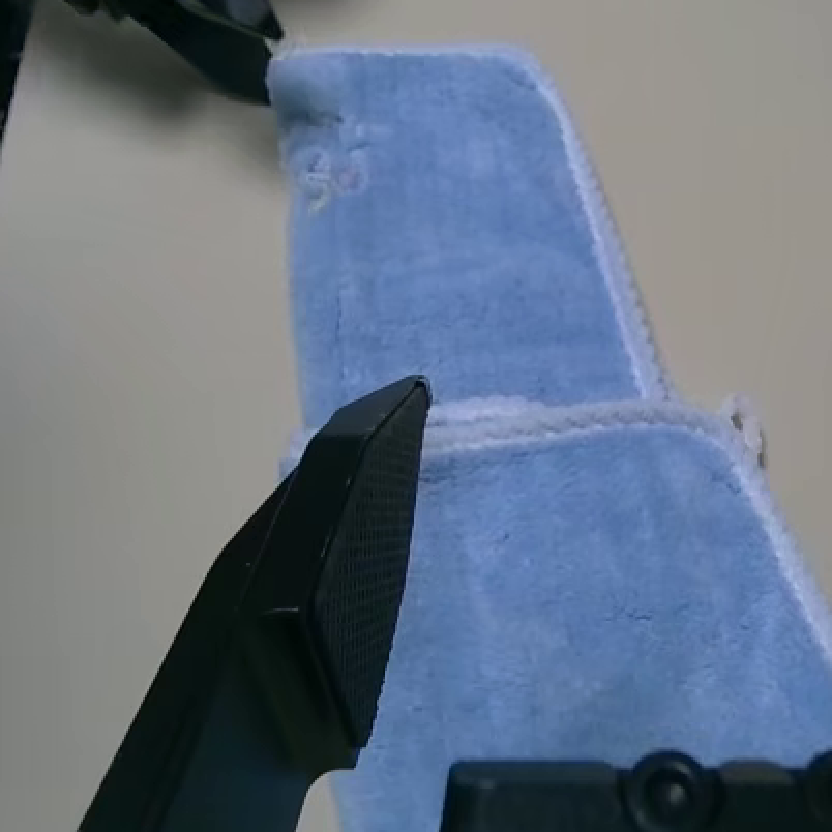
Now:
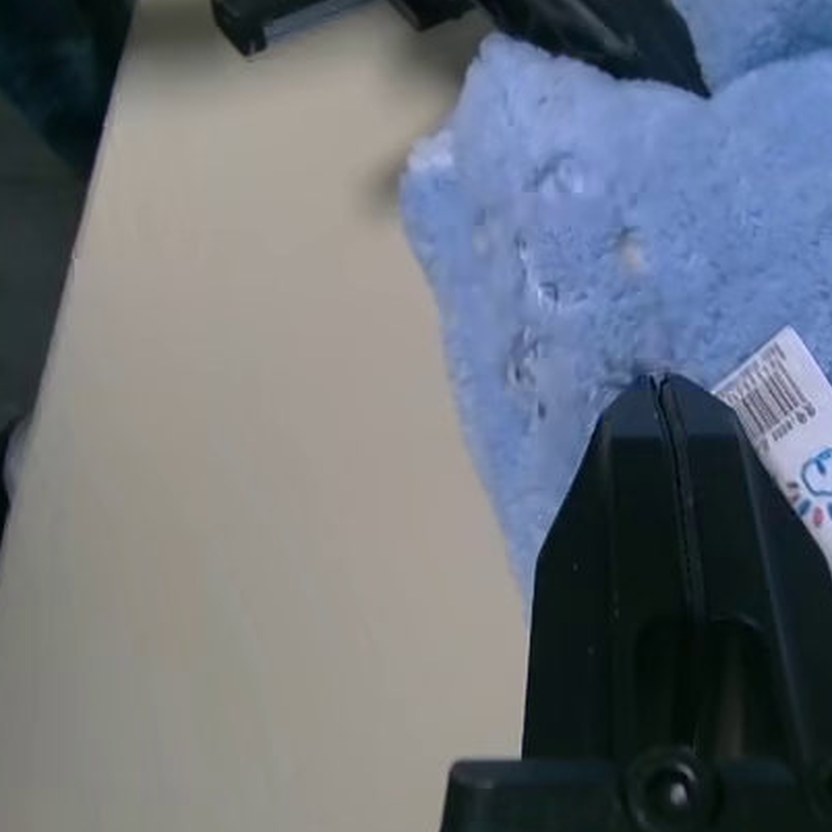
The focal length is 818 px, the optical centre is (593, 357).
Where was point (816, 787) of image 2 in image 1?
on the gripper
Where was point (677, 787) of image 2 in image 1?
on the gripper
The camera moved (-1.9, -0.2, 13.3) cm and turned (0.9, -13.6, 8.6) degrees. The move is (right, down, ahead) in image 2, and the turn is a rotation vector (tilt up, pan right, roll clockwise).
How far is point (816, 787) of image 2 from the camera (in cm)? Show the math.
Same point in image 1: it moves with the camera, so can't triangulate
Estimated depth ≈ 6.2 cm
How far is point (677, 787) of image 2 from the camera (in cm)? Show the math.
Same point in image 1: it moves with the camera, so can't triangulate
Estimated depth ≈ 6.3 cm
